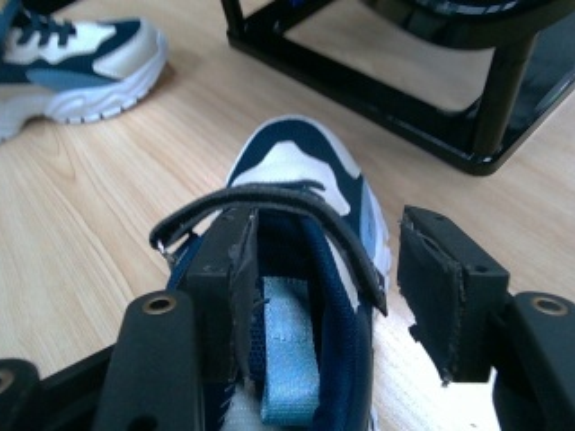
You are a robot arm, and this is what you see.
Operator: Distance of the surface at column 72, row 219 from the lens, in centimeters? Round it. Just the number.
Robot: 28
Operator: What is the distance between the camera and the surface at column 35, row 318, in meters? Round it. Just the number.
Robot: 0.24
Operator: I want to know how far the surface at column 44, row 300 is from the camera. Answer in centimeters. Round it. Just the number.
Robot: 24
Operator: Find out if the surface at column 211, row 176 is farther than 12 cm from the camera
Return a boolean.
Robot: true
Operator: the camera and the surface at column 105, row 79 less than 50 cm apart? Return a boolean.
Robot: true
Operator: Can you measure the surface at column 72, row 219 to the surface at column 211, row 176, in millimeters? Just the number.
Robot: 103
